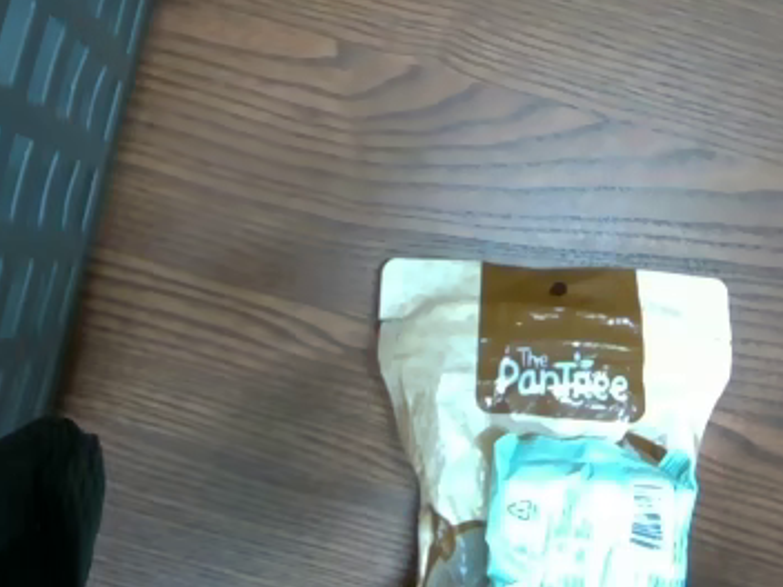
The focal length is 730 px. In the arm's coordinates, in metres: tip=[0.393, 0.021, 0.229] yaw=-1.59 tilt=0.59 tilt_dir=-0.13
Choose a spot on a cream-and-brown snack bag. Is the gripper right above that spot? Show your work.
Cream-and-brown snack bag: at (559, 361)
Where the gripper would land: (399, 349)
Offset right in the picture ≈ 0.065 m
Offset up in the picture ≈ -0.004 m
Picture right, in the arm's axes = (cos(yaw), sin(yaw)) = (cos(-1.59), sin(-1.59)) = (-0.019, -1.000)
Picture up, in the arm's axes = (-sin(yaw), cos(yaw)) = (1.000, -0.019)
Move = offset right · picture right + offset up · picture up = 0.065 · (-0.019, -1.000) + (-0.004) · (1.000, -0.019) = (-0.005, -0.065) m
New position = tip + move = (0.393, 0.021) + (-0.005, -0.065) = (0.388, -0.044) m
Distance to move = √((-0.005)² + (-0.065)²) = 0.065 m
Lined up (within 0.02 m)? 0.065 ≥ 0.02, so no
